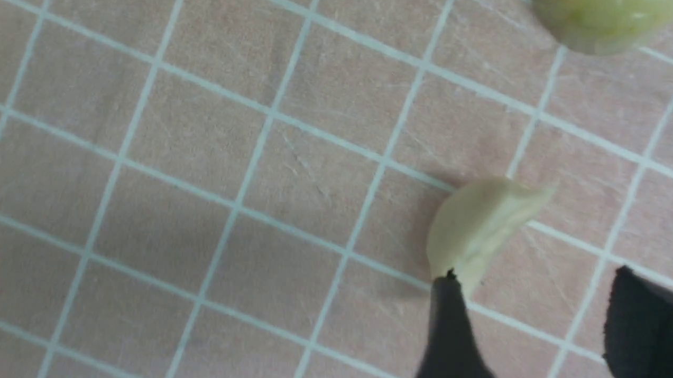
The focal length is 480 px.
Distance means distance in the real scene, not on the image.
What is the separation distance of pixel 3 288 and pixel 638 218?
25.6cm

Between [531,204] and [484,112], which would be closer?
[531,204]

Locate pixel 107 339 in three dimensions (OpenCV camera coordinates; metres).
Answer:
(-0.092, 0.061, 0.195)

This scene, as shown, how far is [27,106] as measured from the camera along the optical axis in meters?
0.191

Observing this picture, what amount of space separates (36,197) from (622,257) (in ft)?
0.769

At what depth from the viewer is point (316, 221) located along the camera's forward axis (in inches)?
7.56

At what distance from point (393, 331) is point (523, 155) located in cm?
8.8

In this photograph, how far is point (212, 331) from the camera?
0.638ft

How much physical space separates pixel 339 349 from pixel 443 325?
0.113 metres

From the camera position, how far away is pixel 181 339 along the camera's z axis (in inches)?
7.67

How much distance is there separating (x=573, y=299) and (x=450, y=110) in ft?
0.301

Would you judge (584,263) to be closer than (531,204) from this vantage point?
No

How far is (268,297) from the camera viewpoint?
194mm

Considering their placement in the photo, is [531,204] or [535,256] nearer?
[531,204]

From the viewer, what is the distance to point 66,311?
195 millimetres

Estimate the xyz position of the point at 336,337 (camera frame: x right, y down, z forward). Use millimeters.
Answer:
(0, 60, 194)

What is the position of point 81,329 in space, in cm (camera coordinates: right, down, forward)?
(-10.2, 5.7, 19.5)

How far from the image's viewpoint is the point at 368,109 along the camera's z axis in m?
0.190

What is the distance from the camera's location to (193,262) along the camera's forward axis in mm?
193

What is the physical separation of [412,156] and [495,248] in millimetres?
47

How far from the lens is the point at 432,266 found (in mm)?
181
